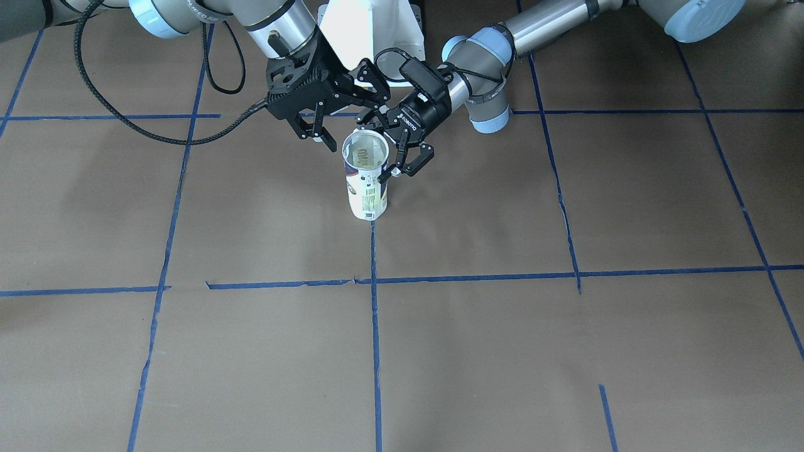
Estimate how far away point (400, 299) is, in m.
0.818
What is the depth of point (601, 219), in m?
0.916
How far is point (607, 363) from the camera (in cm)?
78.6
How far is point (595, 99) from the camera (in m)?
1.050
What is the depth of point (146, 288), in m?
0.813
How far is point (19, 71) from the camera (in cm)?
99.4
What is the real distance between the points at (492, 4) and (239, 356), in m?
1.060
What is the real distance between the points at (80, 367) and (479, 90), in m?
0.848
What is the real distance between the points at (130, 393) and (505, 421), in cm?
63.8
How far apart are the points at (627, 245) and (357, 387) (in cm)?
60.6
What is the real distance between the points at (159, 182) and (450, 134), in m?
0.630
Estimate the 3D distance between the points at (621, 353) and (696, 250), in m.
0.288
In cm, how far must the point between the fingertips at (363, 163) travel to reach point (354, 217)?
16.9
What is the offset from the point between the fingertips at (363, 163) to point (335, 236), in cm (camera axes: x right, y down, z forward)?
-7.0, 12.7, 12.8
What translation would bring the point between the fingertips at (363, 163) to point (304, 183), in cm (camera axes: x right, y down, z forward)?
-14.1, 1.6, 17.5
